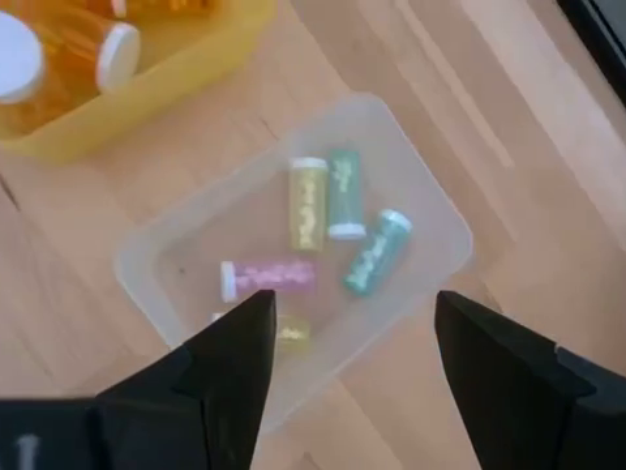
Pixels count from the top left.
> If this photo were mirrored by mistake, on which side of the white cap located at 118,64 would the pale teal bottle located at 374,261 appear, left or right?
left
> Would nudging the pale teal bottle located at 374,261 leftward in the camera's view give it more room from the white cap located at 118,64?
no
